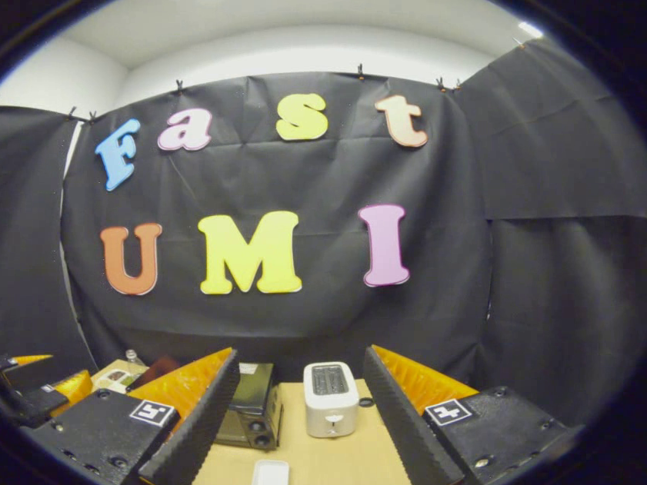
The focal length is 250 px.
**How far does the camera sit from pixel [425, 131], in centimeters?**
~86.7 centimeters

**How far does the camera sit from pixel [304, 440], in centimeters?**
~42.3 centimeters

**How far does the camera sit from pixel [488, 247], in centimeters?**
~85.5 centimeters

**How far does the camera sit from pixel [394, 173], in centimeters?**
~86.1 centimeters

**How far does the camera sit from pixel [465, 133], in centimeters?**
~85.3 centimeters

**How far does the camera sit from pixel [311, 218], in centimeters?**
~84.0 centimeters

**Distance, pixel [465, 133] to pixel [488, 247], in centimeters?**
~55.9 centimeters

